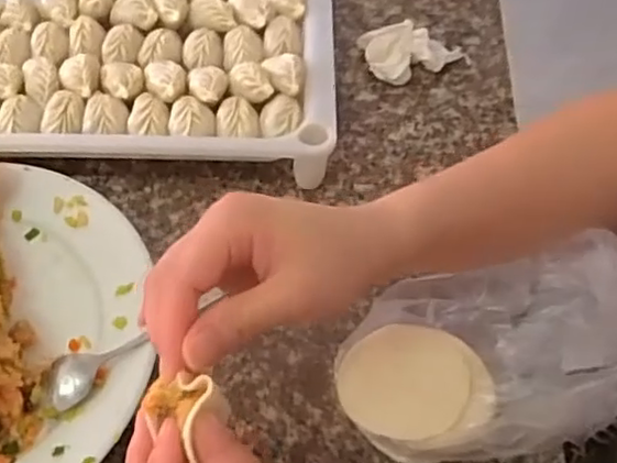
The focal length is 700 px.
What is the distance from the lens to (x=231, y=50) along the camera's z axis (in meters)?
0.50

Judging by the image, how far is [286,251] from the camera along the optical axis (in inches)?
11.70

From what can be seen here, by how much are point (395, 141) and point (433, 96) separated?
57mm

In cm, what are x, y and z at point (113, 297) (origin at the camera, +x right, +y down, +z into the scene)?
(-11.6, 3.9, 40.3)

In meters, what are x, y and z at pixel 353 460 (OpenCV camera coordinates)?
(0.022, 0.121, 0.372)

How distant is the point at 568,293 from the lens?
0.41m

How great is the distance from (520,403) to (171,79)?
293mm

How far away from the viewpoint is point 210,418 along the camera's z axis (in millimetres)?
270

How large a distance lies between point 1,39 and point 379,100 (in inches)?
11.04

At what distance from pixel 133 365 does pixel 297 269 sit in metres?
0.13

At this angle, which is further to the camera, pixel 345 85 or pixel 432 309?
pixel 345 85

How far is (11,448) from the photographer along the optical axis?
0.34 m

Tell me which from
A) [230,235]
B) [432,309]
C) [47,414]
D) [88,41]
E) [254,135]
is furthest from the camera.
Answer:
[88,41]

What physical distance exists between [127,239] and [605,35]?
69.71 inches

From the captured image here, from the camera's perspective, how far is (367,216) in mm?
322

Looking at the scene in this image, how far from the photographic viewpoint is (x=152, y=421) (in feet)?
0.91

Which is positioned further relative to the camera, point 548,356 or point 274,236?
point 548,356

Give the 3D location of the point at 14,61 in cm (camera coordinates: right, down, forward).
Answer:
(-21.1, -12.2, 48.8)

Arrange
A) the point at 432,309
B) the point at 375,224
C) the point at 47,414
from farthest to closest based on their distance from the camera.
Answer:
the point at 432,309
the point at 47,414
the point at 375,224

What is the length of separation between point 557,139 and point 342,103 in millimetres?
183

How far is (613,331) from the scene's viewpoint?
363 millimetres

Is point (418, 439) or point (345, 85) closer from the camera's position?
point (418, 439)

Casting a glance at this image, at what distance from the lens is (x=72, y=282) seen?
41.2cm
